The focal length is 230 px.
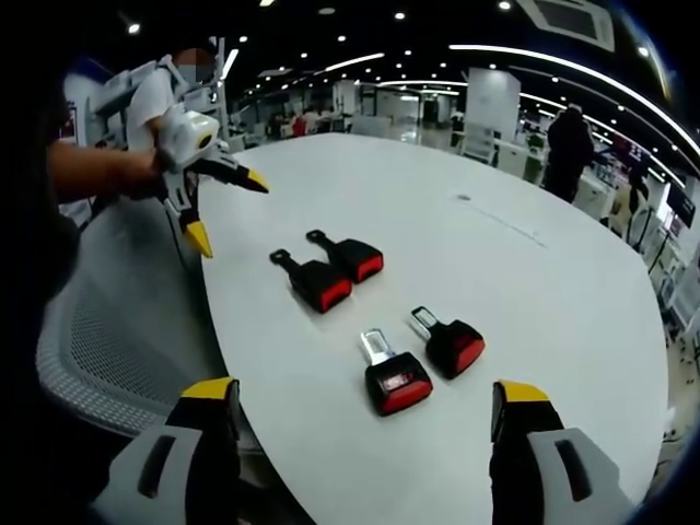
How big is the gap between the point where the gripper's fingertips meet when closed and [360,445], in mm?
95

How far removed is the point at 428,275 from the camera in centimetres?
32.6

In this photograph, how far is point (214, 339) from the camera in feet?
0.839

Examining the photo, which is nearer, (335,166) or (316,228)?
(316,228)

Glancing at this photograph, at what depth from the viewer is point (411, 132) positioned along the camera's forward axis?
4526mm

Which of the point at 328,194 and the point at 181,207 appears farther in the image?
the point at 328,194

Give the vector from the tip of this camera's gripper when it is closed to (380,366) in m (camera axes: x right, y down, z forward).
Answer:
(0.016, 0.025, 0.069)

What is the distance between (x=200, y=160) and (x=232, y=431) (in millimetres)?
340

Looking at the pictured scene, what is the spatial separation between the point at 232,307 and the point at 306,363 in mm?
138

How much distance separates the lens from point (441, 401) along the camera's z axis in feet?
0.609

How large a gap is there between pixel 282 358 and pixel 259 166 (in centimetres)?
94.0

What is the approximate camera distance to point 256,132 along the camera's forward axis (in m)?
4.355

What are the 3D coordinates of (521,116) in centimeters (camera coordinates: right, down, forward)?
(329.1, -310.0, 300.0)

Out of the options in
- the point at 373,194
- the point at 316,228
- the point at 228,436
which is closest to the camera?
the point at 228,436

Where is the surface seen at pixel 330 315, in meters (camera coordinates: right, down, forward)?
(-0.032, 0.054, 0.273)

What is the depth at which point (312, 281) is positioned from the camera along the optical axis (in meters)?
0.273

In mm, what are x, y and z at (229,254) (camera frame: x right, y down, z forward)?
(-234, -29, 376)

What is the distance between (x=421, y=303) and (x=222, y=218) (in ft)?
1.638

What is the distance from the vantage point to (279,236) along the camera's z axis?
0.413 meters

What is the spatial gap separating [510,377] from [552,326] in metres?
0.126

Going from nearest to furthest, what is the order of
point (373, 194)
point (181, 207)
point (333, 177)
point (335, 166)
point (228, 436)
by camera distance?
point (228, 436)
point (181, 207)
point (373, 194)
point (333, 177)
point (335, 166)

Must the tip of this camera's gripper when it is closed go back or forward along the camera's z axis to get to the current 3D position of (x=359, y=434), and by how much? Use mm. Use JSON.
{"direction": "forward", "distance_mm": 41}

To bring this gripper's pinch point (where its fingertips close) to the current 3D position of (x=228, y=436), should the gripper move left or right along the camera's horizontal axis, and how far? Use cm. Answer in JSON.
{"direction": "left", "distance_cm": 5.4}

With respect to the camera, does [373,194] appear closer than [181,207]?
No

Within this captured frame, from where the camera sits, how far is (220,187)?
71.3cm

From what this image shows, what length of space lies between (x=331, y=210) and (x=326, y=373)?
0.364 metres

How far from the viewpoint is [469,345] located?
0.660ft
